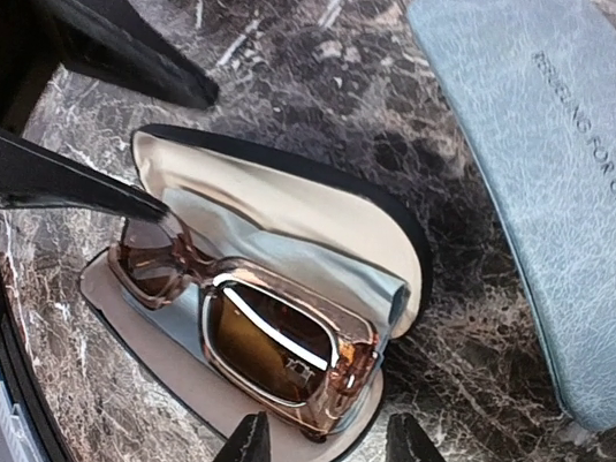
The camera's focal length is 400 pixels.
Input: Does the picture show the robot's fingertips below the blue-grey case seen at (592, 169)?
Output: yes
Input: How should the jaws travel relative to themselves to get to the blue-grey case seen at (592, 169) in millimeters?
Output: 75 mm right, 63 mm up and 30 mm forward
